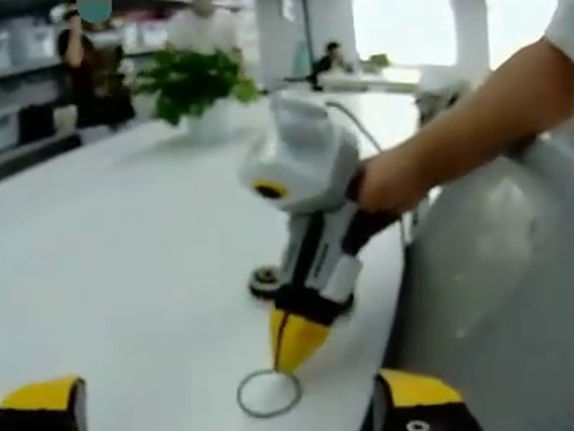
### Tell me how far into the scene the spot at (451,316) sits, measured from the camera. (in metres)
0.280 m

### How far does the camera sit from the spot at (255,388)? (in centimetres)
25.2 cm

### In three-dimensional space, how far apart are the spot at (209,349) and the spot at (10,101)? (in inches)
111.4 in

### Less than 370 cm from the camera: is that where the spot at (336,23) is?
no

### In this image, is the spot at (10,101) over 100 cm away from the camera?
yes

